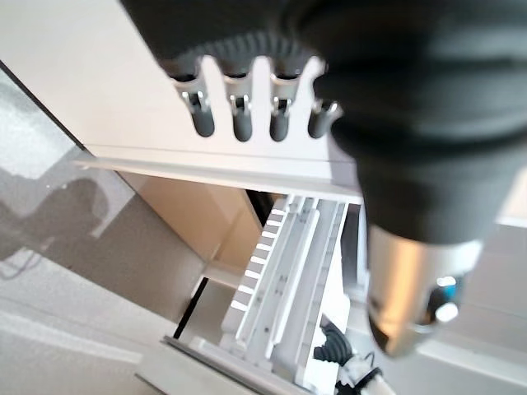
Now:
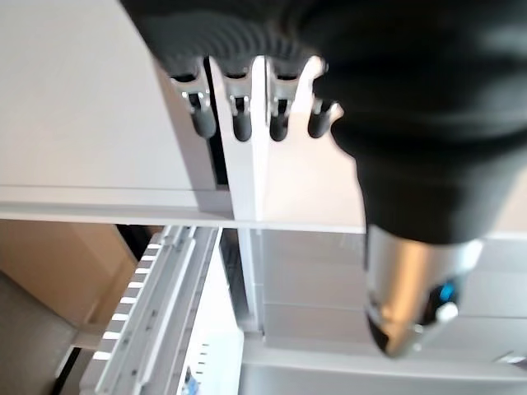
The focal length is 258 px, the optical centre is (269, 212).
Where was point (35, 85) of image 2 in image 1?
hidden
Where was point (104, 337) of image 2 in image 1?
[240, 290]
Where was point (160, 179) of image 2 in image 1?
[296, 149]
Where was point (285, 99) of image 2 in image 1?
on the gripper
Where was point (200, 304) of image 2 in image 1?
[327, 280]
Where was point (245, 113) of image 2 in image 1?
on the gripper
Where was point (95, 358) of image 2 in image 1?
[232, 306]
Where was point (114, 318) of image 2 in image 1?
[246, 274]
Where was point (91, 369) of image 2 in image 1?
[230, 315]
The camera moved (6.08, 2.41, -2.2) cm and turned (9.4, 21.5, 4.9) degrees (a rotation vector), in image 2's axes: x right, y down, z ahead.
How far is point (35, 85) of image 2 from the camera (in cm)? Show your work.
Same point in image 1: hidden, so can't triangulate
Depth by eye ≈ 33.3 cm
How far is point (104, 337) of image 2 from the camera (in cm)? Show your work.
Same point in image 1: (240, 290)
Lens distortion: small
Without the rotation = (240, 290) rotated by (-9.4, -21.5, -4.9) degrees = (137, 360)
Shift in x = 137 - 104 = 33 px
Pixels from centre = 137 - 269 = -132 px
Depth = (focal length · move right - pixels from centre · move ahead) / shift = (258 · 6.08 - (-132) · (-2.2)) / 33 = (1568.64 - 290.4) / 33 = 1278.24 / 33 = 38.7 cm
